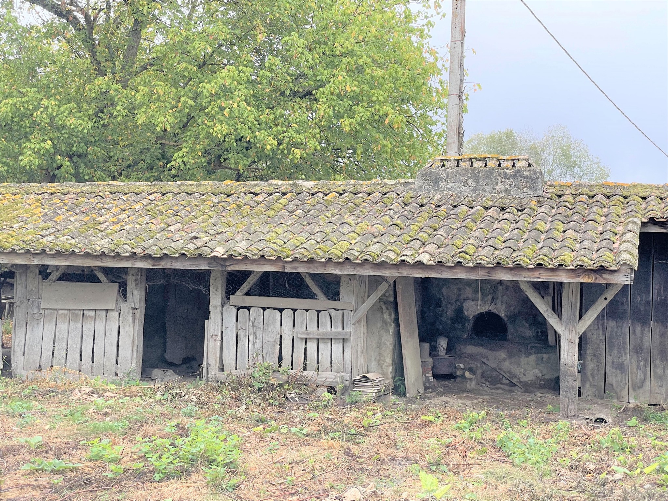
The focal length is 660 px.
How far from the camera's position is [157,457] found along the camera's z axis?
6.54 m

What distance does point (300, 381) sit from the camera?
9688 mm

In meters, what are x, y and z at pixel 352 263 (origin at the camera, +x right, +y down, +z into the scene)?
(0.24, 0.18, 8.85)

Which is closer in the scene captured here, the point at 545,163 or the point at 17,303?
the point at 17,303

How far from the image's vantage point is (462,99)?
12.6 m

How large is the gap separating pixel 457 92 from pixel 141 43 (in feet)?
38.5

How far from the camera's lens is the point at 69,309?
1068cm

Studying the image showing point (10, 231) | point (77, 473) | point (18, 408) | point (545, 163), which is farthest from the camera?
point (545, 163)

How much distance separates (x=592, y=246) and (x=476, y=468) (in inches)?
133

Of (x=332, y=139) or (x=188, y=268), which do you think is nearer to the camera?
(x=188, y=268)

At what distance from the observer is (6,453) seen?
663cm

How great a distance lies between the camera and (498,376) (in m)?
11.5

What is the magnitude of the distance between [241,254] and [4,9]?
1342 centimetres

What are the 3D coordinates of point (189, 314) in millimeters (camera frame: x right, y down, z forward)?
(-2878, 1278, 13164)

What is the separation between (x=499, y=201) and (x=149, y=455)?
256 inches

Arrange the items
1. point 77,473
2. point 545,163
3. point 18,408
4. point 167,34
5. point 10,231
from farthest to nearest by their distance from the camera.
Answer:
1. point 545,163
2. point 167,34
3. point 10,231
4. point 18,408
5. point 77,473

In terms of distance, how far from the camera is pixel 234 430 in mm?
7984

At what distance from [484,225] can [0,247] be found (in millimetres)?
7108

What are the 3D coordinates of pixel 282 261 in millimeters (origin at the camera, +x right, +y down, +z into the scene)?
(-704, 151, 9102)

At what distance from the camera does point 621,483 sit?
6.05 meters

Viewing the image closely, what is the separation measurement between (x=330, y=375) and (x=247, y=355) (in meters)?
1.32

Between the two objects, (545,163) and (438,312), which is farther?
(545,163)

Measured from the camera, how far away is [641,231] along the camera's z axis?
9266mm
